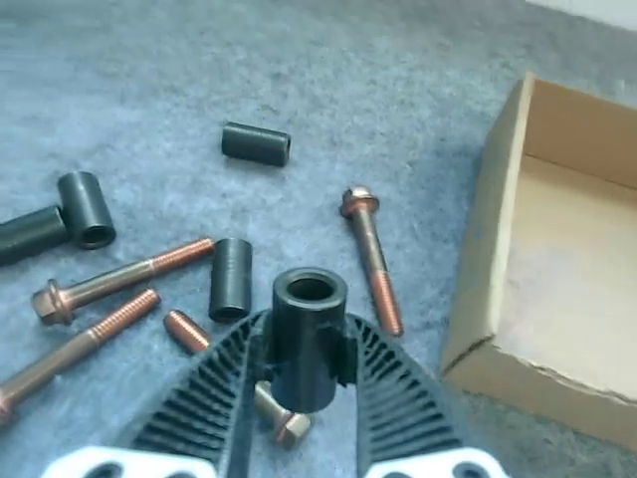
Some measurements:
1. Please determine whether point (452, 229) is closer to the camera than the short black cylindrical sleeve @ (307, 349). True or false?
false
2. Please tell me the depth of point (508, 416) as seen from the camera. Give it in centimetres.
18.6 centimetres
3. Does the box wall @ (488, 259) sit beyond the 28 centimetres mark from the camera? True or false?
false
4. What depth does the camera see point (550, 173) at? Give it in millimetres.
262 millimetres
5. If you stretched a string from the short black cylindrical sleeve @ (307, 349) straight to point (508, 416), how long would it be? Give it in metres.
0.121 metres
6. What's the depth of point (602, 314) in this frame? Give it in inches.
8.5 inches
